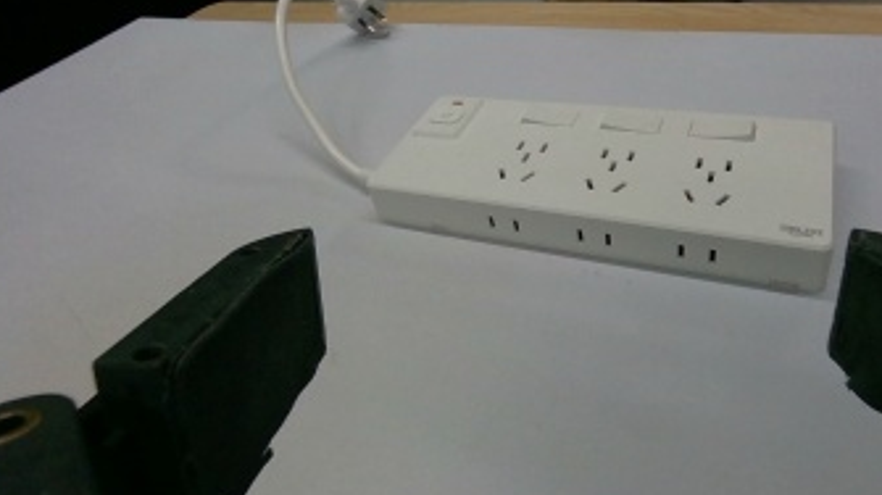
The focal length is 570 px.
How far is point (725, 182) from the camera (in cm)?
24.4
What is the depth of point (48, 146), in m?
0.442
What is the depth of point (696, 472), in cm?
18.1
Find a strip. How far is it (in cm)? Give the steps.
Pixel: (612, 185)
Edge pixels: (399, 139), (833, 210)
Apparent size = √((833 − 399)² + (210 − 139)²) = 440 px
Physical size ≈ 21.2 cm
Depth = focal length × physical size / apparent size = 570 × 21.2 / 440 = 27.5 cm
